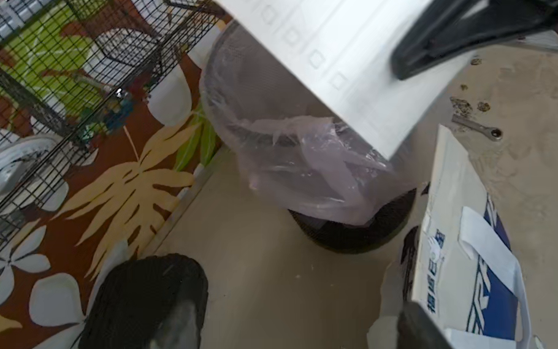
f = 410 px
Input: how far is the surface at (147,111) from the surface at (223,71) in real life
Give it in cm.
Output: 22.0
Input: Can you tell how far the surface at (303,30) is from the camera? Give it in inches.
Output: 4.9
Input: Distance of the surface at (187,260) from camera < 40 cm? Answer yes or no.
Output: no
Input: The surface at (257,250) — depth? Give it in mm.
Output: 627
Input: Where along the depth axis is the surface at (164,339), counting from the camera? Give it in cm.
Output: 8.8
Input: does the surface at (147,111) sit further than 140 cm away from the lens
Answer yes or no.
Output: no
